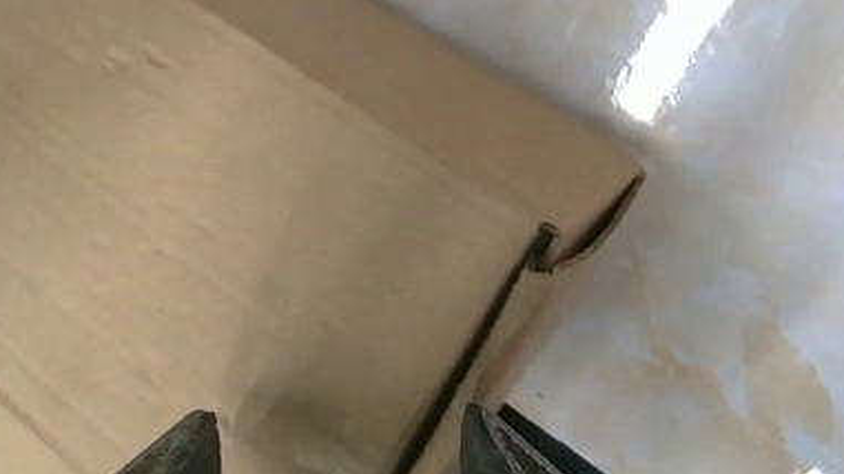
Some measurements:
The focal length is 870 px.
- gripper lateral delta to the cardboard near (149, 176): 0.035 m to the left
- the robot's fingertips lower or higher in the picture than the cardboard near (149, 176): lower
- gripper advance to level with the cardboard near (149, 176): 0.040 m
